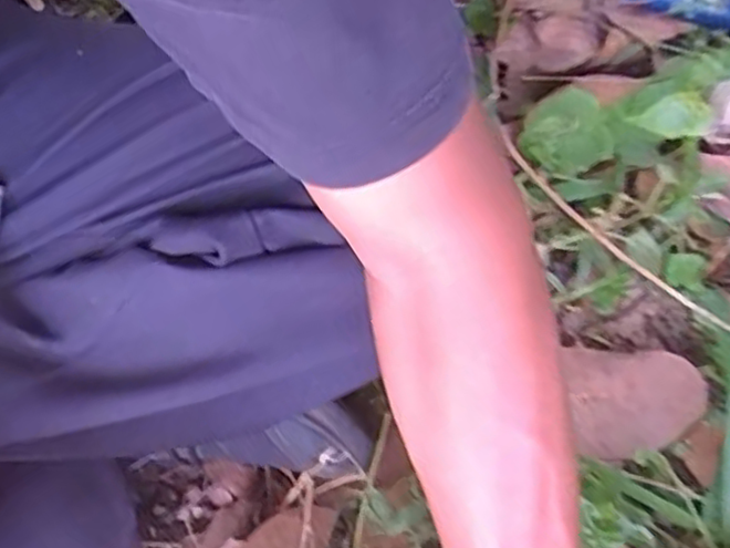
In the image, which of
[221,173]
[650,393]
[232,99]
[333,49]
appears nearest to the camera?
[333,49]

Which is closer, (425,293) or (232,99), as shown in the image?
(232,99)

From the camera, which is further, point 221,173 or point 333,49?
point 221,173

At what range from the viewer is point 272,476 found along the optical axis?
1.619 ft

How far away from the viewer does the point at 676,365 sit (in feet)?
1.69

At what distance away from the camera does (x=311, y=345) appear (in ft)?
1.21

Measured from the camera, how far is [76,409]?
368mm

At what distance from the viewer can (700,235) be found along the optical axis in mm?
544

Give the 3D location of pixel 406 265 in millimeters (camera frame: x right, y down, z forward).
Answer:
(14, -3, 283)

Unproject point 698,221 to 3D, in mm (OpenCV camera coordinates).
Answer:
(224, -33, 538)

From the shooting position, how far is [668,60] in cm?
55.2

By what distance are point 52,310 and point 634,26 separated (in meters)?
0.45

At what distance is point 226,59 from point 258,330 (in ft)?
0.52

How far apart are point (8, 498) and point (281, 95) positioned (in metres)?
0.31

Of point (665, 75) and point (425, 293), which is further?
point (665, 75)

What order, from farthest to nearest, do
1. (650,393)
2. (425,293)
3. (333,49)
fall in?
1. (650,393)
2. (425,293)
3. (333,49)

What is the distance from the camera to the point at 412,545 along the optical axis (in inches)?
17.60

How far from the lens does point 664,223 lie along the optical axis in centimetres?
53.2

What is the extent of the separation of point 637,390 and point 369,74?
363 millimetres

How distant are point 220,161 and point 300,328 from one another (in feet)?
0.30

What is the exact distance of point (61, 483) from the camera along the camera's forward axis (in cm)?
42.2

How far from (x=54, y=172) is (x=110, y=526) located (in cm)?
21.9

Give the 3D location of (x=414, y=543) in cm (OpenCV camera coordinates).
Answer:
(2.8, 16.7, 44.7)
